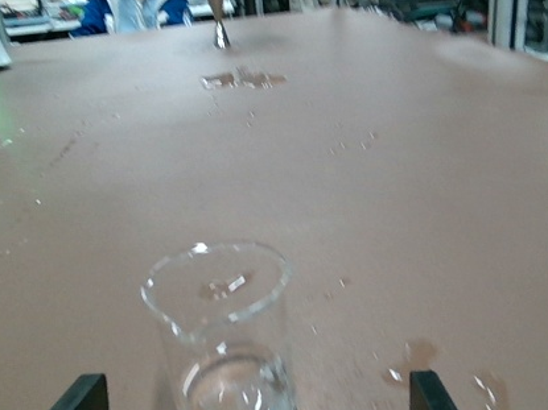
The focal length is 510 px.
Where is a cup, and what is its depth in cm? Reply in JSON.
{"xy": [214, 295], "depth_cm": 26.9}
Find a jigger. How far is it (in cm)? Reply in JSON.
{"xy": [222, 41], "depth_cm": 117.3}
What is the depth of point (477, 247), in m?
0.289
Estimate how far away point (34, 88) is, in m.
0.888
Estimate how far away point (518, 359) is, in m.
0.208
